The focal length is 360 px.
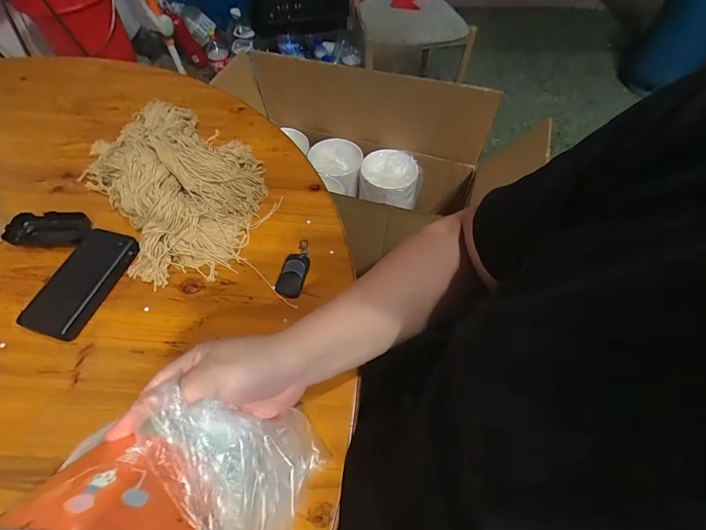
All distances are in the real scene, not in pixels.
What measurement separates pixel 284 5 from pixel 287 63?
1.045 meters

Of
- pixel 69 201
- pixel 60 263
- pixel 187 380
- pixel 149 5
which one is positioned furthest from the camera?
pixel 149 5

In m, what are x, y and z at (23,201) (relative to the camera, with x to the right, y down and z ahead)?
(-0.520, -0.100, 0.576)

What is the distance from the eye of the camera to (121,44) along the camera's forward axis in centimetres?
138.9

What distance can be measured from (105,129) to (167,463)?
25.61 inches

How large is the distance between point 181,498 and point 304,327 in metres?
0.160

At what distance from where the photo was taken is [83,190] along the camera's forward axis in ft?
1.946

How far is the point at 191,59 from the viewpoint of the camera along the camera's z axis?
1.916 meters

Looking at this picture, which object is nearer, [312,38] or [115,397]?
[115,397]

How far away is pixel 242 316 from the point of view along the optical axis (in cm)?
48.4

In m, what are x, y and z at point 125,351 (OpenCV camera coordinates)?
(-0.282, 0.107, 0.452)

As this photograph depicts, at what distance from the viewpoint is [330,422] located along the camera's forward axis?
0.407m

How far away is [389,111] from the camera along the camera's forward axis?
1063 mm

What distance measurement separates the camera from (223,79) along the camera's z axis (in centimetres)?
102.7

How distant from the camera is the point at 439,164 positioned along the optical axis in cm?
109.4

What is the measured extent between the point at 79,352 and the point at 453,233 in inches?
18.56

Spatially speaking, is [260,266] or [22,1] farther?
[22,1]

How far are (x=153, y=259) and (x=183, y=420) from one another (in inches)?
10.79

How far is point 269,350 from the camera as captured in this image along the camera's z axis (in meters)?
0.335

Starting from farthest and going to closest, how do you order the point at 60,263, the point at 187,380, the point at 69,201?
the point at 69,201, the point at 60,263, the point at 187,380

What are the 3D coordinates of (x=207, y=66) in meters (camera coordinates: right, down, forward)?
(-0.718, -0.976, 1.795)

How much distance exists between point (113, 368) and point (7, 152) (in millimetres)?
474
